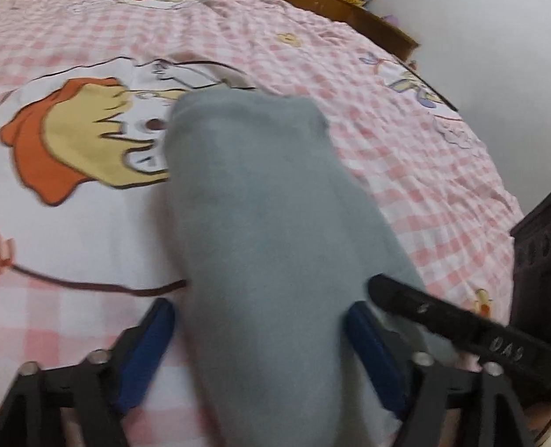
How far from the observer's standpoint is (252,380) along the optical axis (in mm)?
84

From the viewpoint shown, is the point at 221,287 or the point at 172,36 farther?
the point at 172,36

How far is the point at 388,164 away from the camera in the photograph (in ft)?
0.976

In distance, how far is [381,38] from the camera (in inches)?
67.11

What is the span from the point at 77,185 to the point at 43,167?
1.29 inches

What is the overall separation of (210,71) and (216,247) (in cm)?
24.4

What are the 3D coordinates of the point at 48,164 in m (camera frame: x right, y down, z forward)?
(-0.138, -0.038, 0.119)

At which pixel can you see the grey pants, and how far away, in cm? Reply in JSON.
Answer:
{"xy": [262, 248], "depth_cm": 10.7}

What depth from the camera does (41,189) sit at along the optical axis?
0.358 feet

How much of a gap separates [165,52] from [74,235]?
0.887 ft

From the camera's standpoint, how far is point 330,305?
0.370 ft

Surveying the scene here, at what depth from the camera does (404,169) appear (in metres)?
0.294

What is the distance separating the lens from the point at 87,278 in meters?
0.097

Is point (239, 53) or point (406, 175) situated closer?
point (406, 175)

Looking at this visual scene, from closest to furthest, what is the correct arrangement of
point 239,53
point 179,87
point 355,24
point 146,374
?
1. point 146,374
2. point 179,87
3. point 239,53
4. point 355,24

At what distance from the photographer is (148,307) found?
0.103 metres

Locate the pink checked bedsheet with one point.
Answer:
(50, 41)

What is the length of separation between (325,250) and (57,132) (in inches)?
7.62

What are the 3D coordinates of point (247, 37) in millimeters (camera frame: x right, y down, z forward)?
(-43, -325, 385)
